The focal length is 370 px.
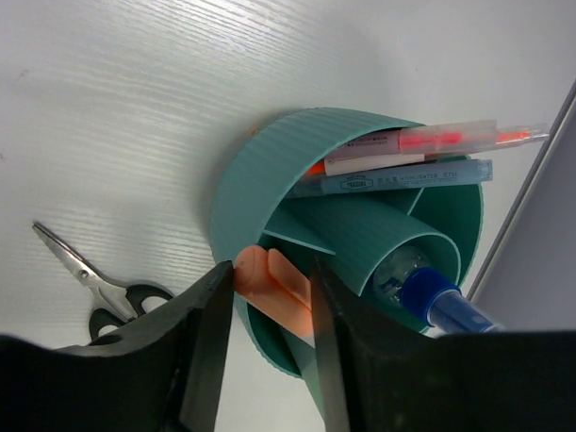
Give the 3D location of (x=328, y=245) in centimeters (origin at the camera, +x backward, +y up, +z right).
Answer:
(-18.3, -1.5, 2.0)

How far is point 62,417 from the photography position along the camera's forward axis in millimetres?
42

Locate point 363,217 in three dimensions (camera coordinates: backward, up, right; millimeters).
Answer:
(-185, -1, 37)

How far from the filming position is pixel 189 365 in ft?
0.264

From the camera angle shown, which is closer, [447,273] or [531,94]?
[447,273]

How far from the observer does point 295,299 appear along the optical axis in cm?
14.4

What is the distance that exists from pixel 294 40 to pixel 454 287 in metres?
0.167

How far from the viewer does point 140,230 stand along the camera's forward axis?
0.231 m

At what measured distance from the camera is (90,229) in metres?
0.217

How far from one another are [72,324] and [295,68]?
0.709 ft

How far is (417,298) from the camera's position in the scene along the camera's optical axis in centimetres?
16.7

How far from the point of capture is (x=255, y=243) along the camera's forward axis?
157 mm

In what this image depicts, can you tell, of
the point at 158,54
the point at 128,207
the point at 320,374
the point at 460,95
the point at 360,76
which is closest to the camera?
the point at 320,374

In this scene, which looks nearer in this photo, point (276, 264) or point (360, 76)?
point (276, 264)

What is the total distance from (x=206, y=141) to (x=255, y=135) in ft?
0.104

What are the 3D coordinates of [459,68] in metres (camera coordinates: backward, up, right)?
(-0.290, 0.115, 0.134)

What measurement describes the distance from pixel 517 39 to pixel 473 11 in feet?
0.189

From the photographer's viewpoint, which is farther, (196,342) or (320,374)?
(320,374)

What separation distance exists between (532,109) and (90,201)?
14.77 inches

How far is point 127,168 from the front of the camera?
8.41 inches

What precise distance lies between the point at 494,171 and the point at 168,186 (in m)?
0.299

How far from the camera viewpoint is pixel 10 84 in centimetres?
17.6

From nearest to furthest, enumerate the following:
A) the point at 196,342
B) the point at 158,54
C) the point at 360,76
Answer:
the point at 196,342
the point at 158,54
the point at 360,76
